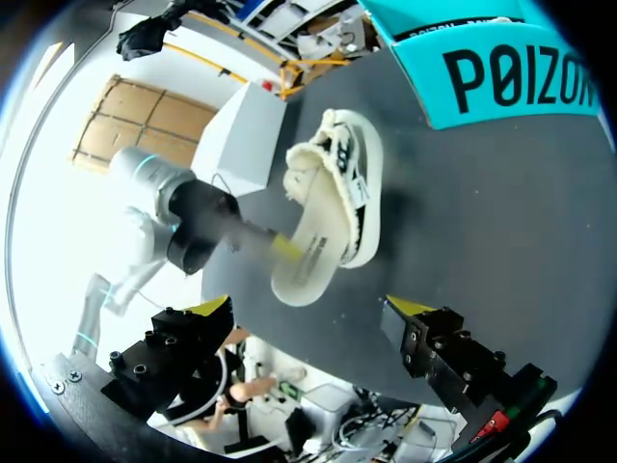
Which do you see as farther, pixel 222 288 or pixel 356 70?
pixel 222 288

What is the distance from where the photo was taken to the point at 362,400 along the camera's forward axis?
0.74m

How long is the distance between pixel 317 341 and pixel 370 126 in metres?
0.35

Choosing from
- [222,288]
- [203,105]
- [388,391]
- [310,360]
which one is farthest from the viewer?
[203,105]

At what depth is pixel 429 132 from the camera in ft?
0.78

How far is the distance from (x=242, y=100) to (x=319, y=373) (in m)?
1.40

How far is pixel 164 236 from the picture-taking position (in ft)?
0.91

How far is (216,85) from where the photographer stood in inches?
59.46

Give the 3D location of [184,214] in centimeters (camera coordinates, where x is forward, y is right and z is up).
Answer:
(21.8, -15.2, 1.7)

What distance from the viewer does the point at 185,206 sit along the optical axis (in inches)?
8.76

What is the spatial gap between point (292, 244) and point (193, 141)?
1.53 meters

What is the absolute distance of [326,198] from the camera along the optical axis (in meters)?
0.26

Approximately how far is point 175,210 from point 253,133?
1.077 ft

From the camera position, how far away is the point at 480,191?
0.18m

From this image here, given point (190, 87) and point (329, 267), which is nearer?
point (329, 267)

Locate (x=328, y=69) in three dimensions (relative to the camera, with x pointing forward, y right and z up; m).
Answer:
(1.562, 0.193, 1.560)

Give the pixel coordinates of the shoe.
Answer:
[333,193]

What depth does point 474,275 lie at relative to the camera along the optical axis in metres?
0.17
